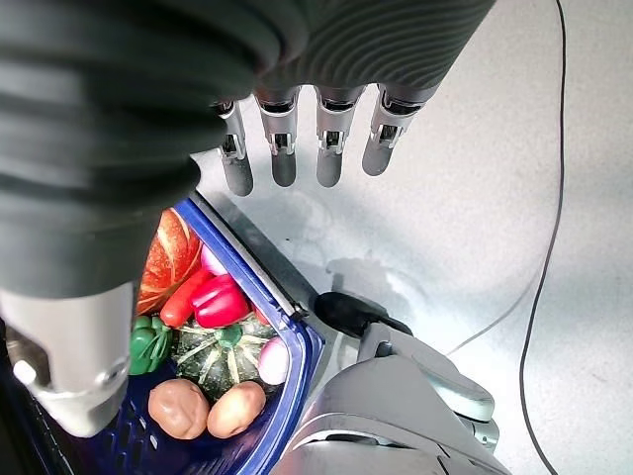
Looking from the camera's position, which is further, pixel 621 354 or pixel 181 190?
pixel 621 354

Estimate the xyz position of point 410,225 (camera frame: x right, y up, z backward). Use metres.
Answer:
(0.225, 0.057, -0.643)

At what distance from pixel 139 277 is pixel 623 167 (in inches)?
32.27

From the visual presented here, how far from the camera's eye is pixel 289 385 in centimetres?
30.6

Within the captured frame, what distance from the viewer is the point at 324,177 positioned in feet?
0.64

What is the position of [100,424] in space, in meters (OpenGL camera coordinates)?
(-0.055, -0.047, -0.085)

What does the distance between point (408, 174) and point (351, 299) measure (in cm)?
29.2

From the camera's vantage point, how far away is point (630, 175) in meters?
0.56

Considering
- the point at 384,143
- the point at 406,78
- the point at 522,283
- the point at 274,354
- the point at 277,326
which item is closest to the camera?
the point at 406,78

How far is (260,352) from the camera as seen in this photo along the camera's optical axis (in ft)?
1.57

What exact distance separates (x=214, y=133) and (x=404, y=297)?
0.62 meters

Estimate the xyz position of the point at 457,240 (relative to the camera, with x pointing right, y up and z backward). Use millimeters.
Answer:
(308, 23, -619)

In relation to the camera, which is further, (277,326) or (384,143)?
(277,326)

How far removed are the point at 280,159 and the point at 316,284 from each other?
50.0 centimetres

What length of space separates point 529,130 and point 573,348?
16.38 inches

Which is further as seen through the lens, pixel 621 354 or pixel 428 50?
pixel 621 354

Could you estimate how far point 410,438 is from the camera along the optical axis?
0.15 meters

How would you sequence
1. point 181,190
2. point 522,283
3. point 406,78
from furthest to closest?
1. point 522,283
2. point 406,78
3. point 181,190

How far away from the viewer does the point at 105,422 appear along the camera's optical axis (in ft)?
0.29

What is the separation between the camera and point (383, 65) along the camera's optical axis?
3.14 inches

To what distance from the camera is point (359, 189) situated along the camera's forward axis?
26.62 inches

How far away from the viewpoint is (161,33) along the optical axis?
0.04 m

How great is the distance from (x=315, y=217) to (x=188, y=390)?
1.351 ft
